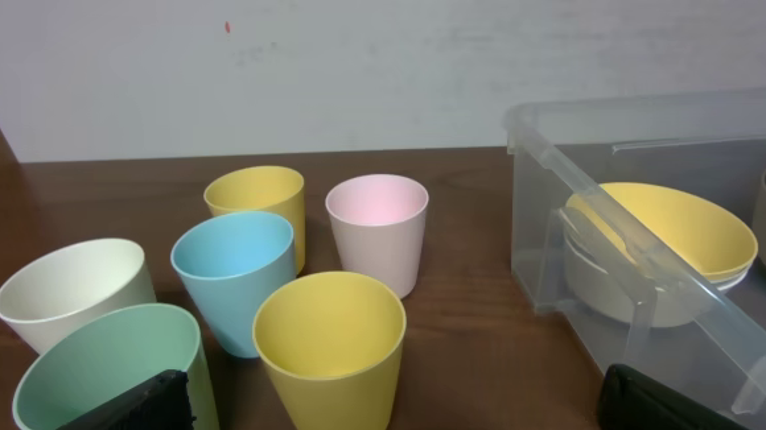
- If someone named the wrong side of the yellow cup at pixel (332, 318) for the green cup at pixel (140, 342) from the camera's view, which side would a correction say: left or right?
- Left.
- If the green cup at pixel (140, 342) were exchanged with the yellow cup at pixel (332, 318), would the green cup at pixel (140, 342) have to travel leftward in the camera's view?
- No.
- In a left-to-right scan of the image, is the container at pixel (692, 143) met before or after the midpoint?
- After.
